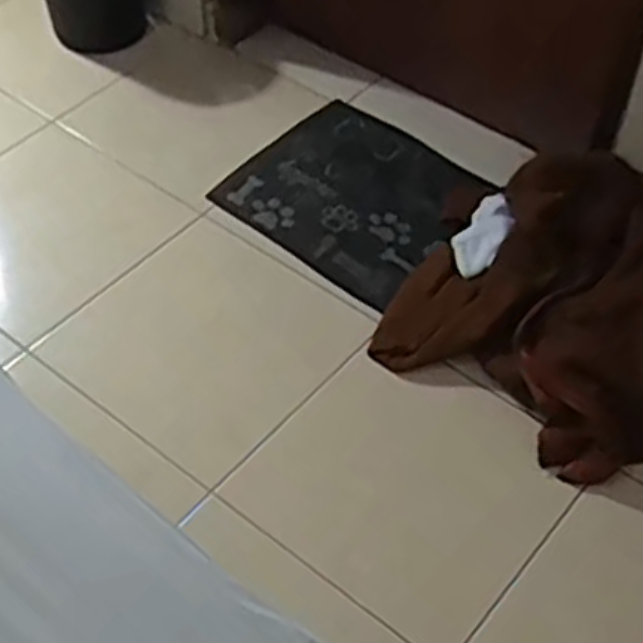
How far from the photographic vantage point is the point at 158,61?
73.67 inches

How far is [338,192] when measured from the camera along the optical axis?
163.7 centimetres

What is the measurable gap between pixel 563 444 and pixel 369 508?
28.2cm

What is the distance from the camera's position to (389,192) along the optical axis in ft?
5.266

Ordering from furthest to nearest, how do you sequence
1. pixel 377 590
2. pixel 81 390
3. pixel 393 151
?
pixel 393 151, pixel 81 390, pixel 377 590

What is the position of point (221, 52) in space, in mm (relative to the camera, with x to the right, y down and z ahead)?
(-194, -518, 1894)

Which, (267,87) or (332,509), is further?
(267,87)

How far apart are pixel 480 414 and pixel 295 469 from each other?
27.7 centimetres

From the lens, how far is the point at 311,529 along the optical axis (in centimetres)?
125.7

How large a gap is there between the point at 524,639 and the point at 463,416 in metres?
0.316

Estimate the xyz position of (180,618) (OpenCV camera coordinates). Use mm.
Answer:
(-94, 199, 633)

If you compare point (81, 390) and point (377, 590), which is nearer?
point (377, 590)

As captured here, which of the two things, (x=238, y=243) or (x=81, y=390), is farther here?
(x=238, y=243)

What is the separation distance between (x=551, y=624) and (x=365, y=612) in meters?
0.240

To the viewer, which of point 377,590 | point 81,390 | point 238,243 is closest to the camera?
point 377,590

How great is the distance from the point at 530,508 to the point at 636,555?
0.488 feet

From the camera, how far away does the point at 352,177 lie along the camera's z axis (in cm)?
163.3

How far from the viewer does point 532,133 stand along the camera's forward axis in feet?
5.816

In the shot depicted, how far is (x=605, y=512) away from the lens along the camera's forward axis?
128.6cm

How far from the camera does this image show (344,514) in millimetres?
1274

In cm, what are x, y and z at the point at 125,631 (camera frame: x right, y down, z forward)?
(-12.7, 20.2, 61.5)

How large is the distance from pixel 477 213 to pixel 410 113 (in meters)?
0.379

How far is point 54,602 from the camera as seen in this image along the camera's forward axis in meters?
0.628
